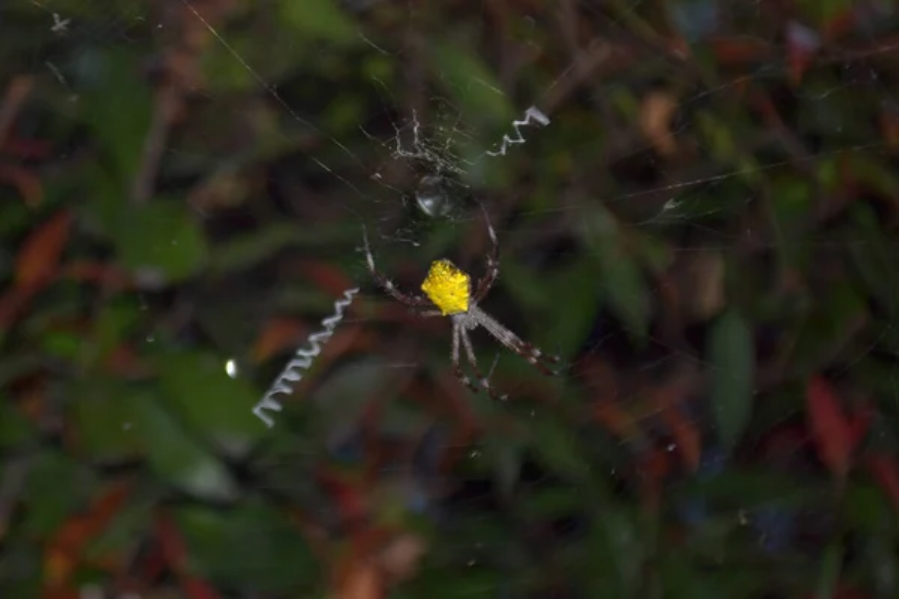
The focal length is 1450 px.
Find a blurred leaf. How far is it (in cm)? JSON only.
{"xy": [731, 376], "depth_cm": 50.0}
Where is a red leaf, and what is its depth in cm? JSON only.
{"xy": [830, 427], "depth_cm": 50.3}
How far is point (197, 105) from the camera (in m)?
0.479
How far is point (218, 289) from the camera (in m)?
0.481
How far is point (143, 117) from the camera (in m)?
0.466
